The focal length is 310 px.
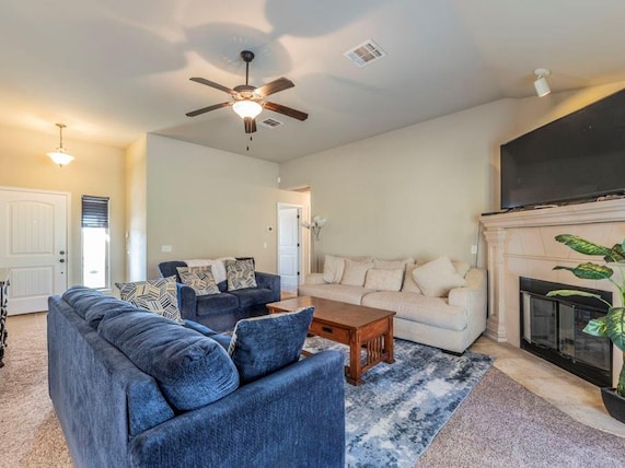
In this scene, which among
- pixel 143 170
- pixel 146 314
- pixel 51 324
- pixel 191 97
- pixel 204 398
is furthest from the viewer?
pixel 143 170

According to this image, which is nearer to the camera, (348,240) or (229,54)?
(229,54)

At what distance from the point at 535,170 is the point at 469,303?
1.55 m

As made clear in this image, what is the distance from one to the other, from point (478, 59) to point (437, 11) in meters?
0.94

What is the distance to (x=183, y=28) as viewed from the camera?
7.94ft

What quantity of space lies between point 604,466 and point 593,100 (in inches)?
124

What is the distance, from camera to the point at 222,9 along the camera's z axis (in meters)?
2.22

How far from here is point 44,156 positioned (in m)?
4.82

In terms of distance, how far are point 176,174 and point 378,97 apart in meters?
3.43

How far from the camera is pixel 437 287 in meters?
3.77

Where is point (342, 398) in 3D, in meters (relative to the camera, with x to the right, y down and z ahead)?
(0.13, 0.77, 1.45)

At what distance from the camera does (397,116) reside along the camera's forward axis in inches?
172

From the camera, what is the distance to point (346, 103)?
153 inches

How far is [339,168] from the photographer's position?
19.0ft

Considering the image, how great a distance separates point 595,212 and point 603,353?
1186 millimetres

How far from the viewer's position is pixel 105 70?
298 centimetres

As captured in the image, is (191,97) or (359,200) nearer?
(191,97)

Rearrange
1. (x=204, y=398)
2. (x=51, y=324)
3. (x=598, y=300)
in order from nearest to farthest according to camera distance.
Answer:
(x=204, y=398), (x=51, y=324), (x=598, y=300)

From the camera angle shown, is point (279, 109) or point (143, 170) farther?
point (143, 170)

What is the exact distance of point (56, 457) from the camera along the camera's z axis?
66.0 inches

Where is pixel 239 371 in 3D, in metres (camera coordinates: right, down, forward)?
(-0.28, 0.52, 1.17)

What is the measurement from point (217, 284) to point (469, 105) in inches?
164

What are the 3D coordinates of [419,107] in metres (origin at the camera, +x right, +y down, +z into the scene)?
(1.38, -1.64, 4.10)
